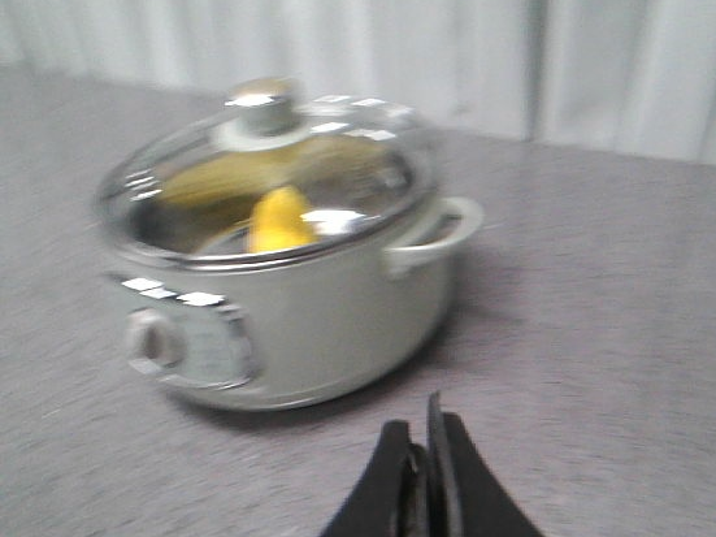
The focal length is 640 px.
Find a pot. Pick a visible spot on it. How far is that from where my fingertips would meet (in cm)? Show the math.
Where the fingertips would meet: pixel (428, 468), depth: about 11.7 cm
Pot: pixel (299, 252), depth: about 36.9 cm
Ahead = object depth - fingertip depth = 36.9 - 11.7 = 25.2 cm
Right of the fingertips: about -6.8 cm
Down from the fingertips: about -5.5 cm
Straight-line distance = sqrt(ahead^2 + right^2 + down^2) = sqrt(25.2^2 + (-6.8)^2 + (-5.5)^2) = 26.7 cm
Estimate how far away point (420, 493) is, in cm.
9.4
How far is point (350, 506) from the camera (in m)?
0.08
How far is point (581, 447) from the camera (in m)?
0.42
